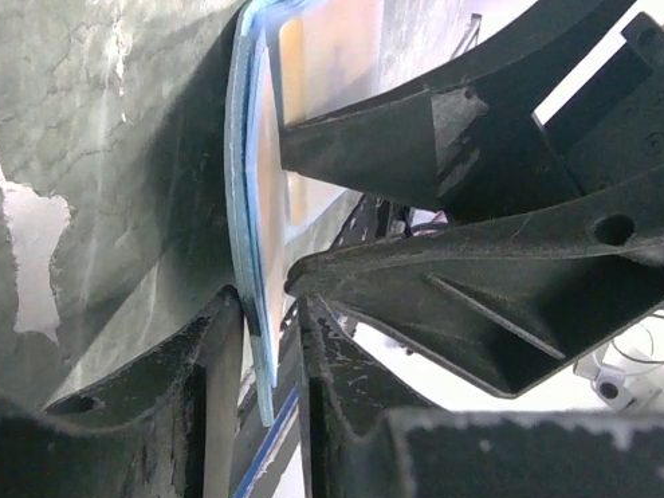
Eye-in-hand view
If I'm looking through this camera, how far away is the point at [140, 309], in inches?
6.0

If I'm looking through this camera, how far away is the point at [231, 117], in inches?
5.8

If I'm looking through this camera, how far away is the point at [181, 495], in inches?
2.9

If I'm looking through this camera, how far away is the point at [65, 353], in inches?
5.0

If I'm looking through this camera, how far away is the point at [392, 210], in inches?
16.2

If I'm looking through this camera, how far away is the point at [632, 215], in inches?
5.5

